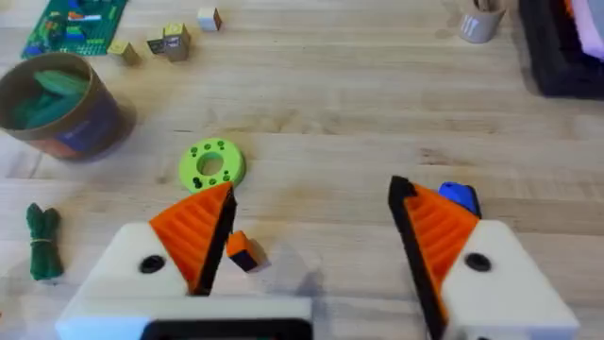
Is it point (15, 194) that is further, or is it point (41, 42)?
point (41, 42)

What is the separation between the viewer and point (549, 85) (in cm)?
51.3

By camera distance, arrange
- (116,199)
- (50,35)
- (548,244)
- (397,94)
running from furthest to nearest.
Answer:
(50,35) > (397,94) > (116,199) > (548,244)

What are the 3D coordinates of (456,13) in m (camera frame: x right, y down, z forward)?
(0.274, -0.277, 0.631)

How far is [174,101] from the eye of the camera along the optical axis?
0.575 m

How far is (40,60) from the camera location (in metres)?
0.506

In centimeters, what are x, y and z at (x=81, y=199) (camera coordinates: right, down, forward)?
(-32.5, 5.0, 50.0)

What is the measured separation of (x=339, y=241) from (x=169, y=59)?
1.441 ft

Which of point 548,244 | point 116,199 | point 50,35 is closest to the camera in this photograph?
point 548,244

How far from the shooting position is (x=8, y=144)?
0.554m

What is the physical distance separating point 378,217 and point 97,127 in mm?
417

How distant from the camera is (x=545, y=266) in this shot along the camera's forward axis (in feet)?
1.378

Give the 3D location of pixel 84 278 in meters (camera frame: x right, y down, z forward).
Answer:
(-0.287, 0.146, 0.446)

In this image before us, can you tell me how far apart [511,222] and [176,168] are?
0.470m

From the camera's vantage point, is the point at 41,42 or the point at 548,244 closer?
the point at 548,244

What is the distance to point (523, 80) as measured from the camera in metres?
0.552

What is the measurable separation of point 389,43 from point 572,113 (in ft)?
0.988

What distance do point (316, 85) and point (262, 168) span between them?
0.565 feet

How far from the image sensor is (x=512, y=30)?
0.603 meters

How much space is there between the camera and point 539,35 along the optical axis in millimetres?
539

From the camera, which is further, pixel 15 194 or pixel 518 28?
pixel 518 28

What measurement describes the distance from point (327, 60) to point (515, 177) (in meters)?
0.342

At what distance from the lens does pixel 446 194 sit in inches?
17.17
